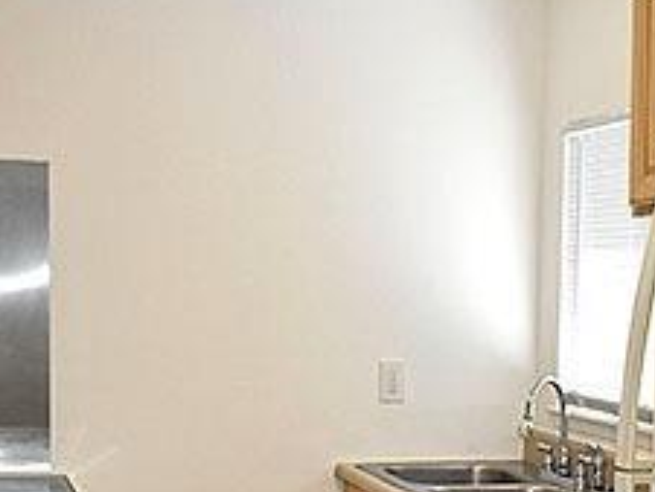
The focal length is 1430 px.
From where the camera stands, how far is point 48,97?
4.06 metres

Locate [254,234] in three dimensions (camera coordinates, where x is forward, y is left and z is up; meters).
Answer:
(4.22, 0.21, 0.03)

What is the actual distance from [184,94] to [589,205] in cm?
122

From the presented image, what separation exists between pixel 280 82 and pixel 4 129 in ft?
2.65

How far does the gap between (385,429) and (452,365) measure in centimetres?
29

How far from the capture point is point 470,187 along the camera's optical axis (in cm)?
439

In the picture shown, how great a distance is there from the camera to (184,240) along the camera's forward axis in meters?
4.16

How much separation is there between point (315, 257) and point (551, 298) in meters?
0.74

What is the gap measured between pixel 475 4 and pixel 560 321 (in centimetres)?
100

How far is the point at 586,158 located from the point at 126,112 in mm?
1341

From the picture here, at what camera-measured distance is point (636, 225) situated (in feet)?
12.6

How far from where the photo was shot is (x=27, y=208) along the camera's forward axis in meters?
4.05

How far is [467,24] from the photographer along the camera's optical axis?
4.39 m

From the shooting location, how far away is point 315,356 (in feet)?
14.0

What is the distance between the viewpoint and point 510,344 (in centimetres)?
441

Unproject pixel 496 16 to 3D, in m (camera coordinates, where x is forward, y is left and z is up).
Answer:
(4.41, -0.52, 0.70)

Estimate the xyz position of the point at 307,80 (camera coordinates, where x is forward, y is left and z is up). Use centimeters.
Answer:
(428, 6, 49)

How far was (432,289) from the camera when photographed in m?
4.36
